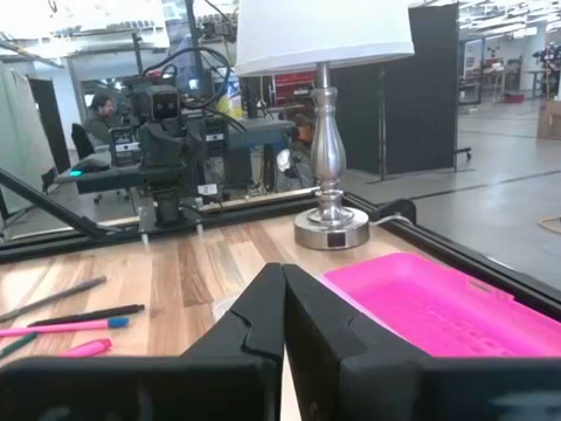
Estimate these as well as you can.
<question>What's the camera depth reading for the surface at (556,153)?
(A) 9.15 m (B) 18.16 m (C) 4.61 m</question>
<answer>(C) 4.61 m</answer>
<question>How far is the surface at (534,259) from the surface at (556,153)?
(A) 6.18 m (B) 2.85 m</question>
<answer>(B) 2.85 m</answer>
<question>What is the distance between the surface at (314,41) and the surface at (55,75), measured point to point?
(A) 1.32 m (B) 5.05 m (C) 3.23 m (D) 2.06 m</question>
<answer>(B) 5.05 m</answer>
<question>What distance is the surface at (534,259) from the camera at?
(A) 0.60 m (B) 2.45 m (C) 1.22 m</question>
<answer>(B) 2.45 m</answer>
